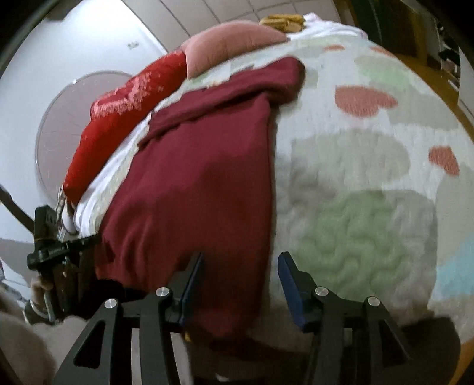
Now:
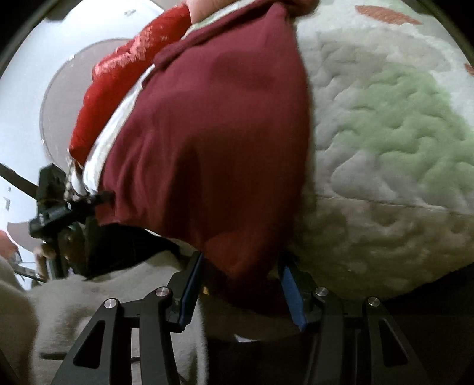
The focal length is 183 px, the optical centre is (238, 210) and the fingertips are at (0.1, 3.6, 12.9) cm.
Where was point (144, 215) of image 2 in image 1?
[145, 283]
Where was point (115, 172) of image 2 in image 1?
[118, 239]
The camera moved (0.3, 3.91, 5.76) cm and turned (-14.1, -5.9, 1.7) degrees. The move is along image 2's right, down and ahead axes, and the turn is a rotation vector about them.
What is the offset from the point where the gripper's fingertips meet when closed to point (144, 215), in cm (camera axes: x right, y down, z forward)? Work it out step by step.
Match in image 1: (145, 283)
Lens distortion: too large to triangulate
Depth by eye: about 16.5 cm
Right of the camera: about -9.3 cm
Down from the camera: about 0.5 cm
Offset = (right, down, depth) - fingertips = (-9.3, 0.5, 16.5) - (0.1, 3.6, 12.9) = (-9.4, -3.1, 3.6) cm
Between the fingers? no
